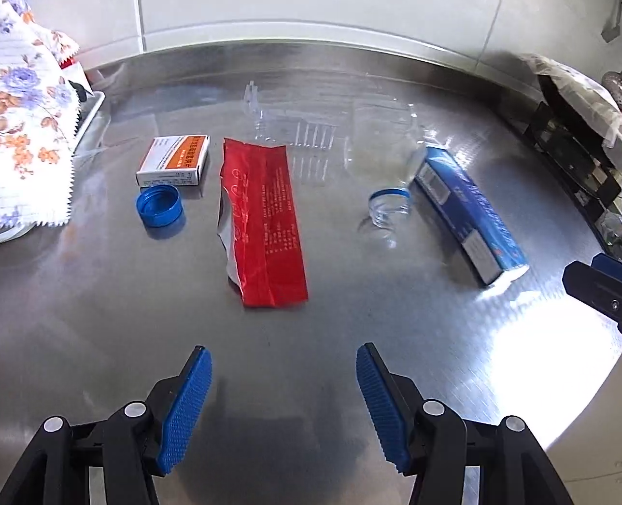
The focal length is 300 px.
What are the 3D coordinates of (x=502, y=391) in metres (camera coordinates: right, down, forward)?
(0.127, 0.086, 0.147)

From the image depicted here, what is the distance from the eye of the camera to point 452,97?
0.439m

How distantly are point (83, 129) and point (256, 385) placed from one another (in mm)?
305

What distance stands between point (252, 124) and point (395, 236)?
17.2 centimetres

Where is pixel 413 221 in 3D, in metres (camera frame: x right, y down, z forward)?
(0.079, -0.024, 0.218)

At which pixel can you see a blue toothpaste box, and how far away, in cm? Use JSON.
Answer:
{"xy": [467, 214], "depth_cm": 20.0}

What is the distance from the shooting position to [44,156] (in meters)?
0.163

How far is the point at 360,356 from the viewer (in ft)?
0.365

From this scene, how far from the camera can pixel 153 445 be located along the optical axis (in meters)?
0.056

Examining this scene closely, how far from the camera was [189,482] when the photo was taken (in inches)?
3.88

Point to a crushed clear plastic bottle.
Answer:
[388,204]

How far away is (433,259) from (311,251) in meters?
0.088

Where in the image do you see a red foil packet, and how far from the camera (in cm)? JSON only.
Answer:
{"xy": [267, 229], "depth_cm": 18.2}

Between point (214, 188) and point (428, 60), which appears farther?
point (428, 60)

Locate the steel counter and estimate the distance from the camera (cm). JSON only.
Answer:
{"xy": [286, 344], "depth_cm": 14.9}

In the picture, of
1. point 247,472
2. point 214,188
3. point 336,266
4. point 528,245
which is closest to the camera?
point 247,472

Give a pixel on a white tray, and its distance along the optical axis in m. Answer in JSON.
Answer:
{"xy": [91, 118], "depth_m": 0.238}

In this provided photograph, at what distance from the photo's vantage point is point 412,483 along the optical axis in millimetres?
111

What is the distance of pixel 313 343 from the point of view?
0.152m

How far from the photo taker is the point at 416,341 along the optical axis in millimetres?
161

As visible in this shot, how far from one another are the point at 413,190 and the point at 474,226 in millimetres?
66

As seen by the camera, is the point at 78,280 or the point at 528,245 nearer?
the point at 78,280

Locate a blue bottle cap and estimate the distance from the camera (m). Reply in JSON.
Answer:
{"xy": [159, 205], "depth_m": 0.189}
